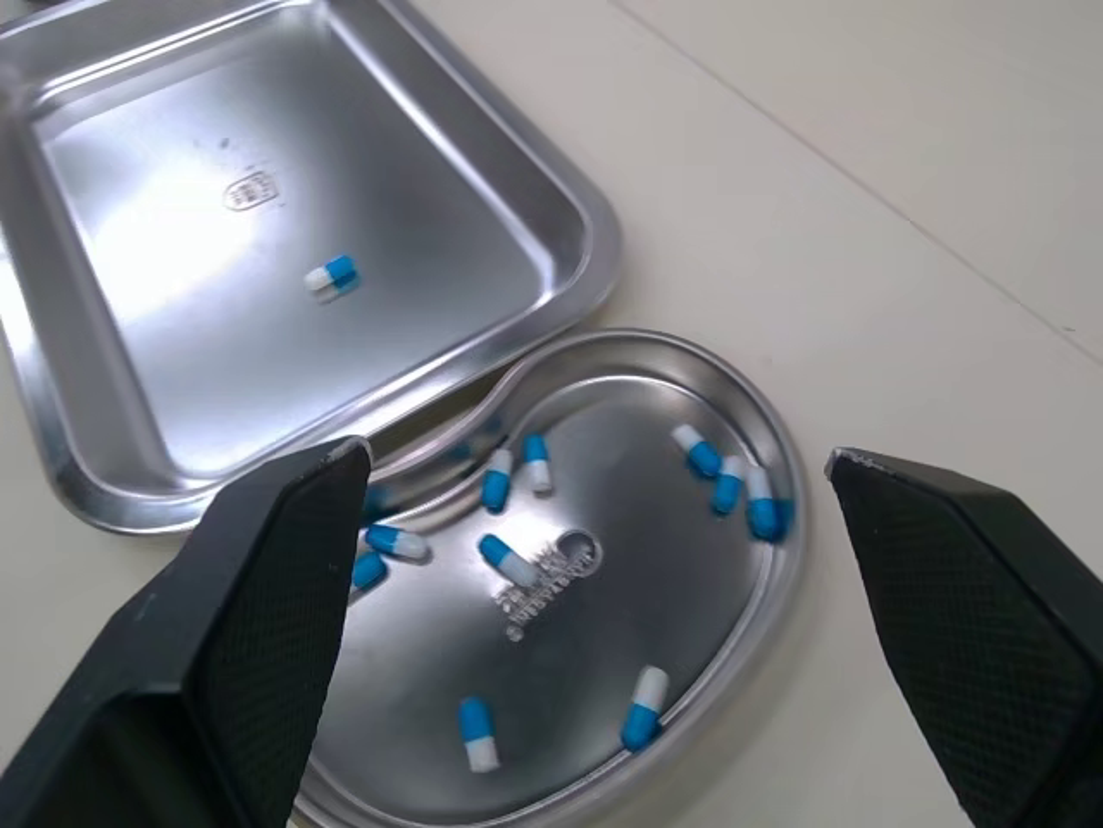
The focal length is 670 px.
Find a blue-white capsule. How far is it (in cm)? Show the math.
Pixel: (495, 482)
Opposite edges: (492, 513), (500, 449)
Apparent size = √((500 − 492)² + (513 − 449)²) = 64 px
Real size ≈ 2.1 cm
Distance from the camera = focal length × real size ÷ apparent size = 670 × 2.1 ÷ 64 = 22.0 cm
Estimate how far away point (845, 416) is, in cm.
23.3
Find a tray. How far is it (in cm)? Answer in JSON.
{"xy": [200, 150], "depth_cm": 31.0}
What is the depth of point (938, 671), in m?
0.075
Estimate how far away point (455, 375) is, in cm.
22.1
